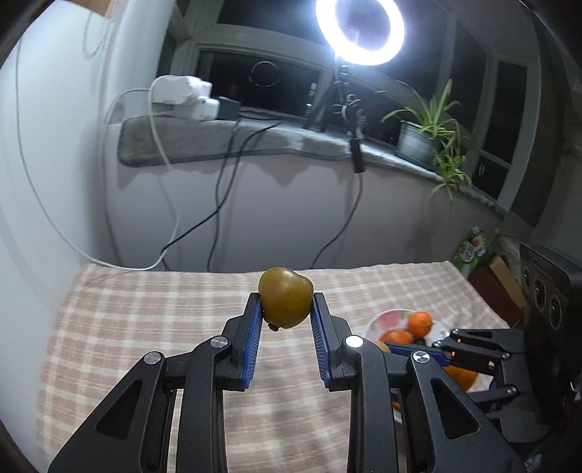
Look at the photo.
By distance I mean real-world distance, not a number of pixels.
Estimate the distance that separates pixel (325, 214) and pixel (443, 275). No need to be exact. Don't use digits. Thirteen inches.
Estimate the distance that separates pixel (443, 219) and pixel (199, 107). No need to be exact. Don't use digits. Thirty inches.
Estimate the distance that separates pixel (187, 306) and pixel (290, 248). No need to be exact. Don't use digits. Twelve inches.
i need the depth for pixel (325, 214)
No need to be exact. Don't use digits. Nineteen inches.
Which one is closer to the lens, pixel (199, 107) or pixel (290, 248), in this image? Pixel (199, 107).
depth of pixel (187, 306)
No need to be exact. Don't use digits. Ten inches.
what is distance of pixel (455, 265) to the camera
No need to be exact. Don't use digits. Thirty inches.
